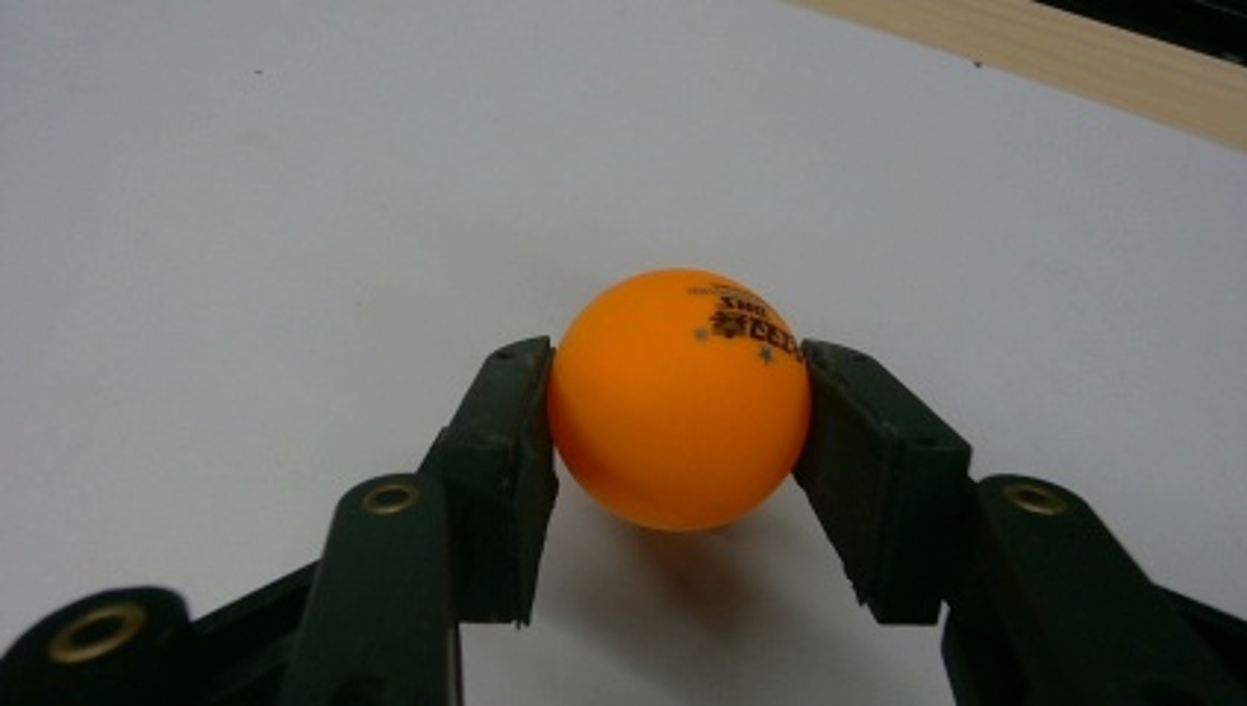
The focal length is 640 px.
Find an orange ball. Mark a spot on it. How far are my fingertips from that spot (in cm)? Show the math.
Where the fingertips would meet: pixel (673, 389), depth ~ 11.2 cm
Orange ball: pixel (677, 392), depth ~ 8.0 cm
Ahead = object depth - fingertip depth = 8.0 - 11.2 = -3.2 cm
Right of the fingertips ~ -0.2 cm
Down from the fingertips ~ -0.1 cm
Total distance = sqrt(ahead**2 + right**2 + down**2) = sqrt((-3.2)**2 + (-0.2)**2 + (-0.1)**2) = 3.2 cm
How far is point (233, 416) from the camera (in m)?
0.13
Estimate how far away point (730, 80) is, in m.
0.19
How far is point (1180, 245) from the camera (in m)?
0.17
